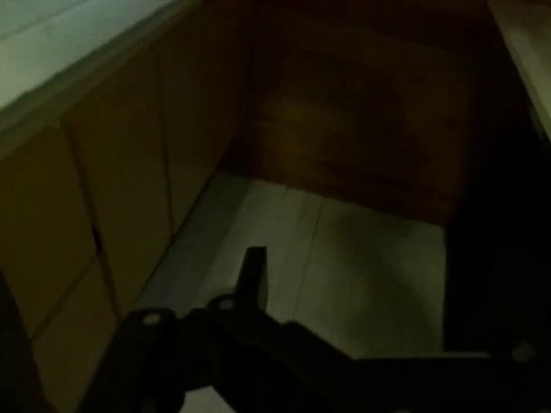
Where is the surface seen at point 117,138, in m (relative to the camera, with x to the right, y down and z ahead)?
(-0.249, -0.108, 0.689)

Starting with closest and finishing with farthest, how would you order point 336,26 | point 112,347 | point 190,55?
point 112,347 → point 190,55 → point 336,26

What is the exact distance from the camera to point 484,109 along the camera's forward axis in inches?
49.17

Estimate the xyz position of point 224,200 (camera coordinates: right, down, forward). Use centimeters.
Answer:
(-18.1, -2.2, 153.4)

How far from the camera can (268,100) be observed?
1.40 meters

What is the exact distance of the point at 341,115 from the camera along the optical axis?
53.95 inches

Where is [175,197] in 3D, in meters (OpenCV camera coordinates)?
(-0.241, -0.023, 1.046)

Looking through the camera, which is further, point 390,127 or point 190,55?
point 390,127

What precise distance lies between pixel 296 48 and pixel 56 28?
959 mm

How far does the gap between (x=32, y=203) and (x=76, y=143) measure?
9.9cm

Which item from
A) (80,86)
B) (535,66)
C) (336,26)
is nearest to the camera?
(80,86)

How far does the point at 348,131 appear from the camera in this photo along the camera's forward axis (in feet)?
4.61

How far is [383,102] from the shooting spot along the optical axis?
131.0cm

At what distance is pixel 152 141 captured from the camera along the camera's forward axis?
0.82m

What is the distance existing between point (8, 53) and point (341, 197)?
1331 millimetres

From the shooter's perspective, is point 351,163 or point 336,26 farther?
point 351,163

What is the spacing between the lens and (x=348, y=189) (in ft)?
5.14

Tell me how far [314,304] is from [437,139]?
0.67 m

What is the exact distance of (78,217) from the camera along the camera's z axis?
0.64m

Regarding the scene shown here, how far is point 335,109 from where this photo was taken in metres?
1.36

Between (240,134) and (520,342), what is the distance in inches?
42.25

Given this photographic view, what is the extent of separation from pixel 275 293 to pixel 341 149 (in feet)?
1.79

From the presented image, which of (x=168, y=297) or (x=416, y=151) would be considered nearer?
(x=168, y=297)
